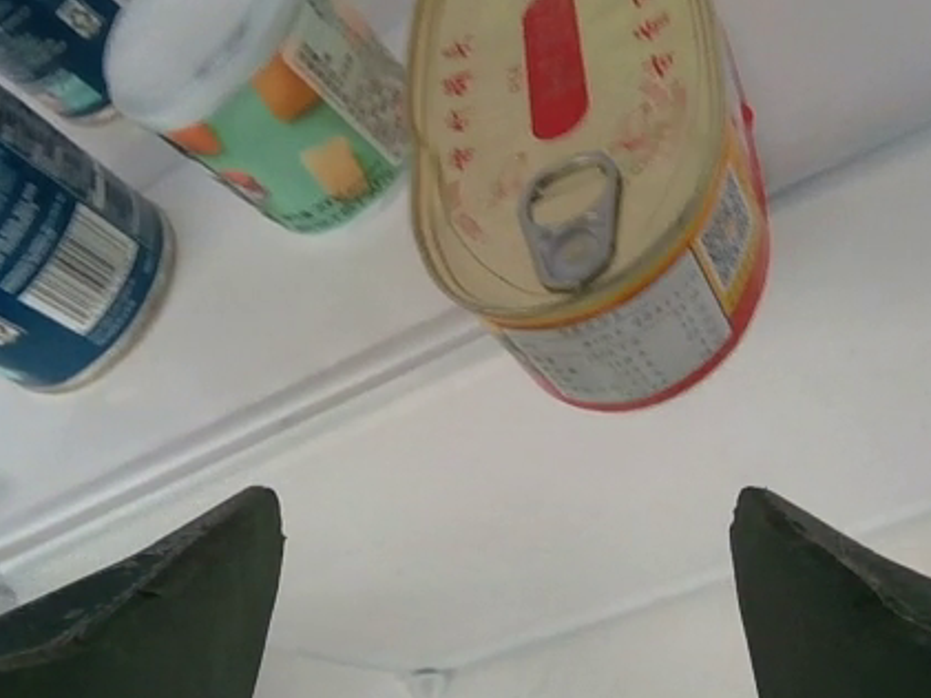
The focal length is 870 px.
Would the translucent lid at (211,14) mostly fit inside a crop of the image's right half? Answer: no
Suppose the picture is rotated 180 degrees. Which side of the gripper would the translucent lid then be on, right or left? Answer: right
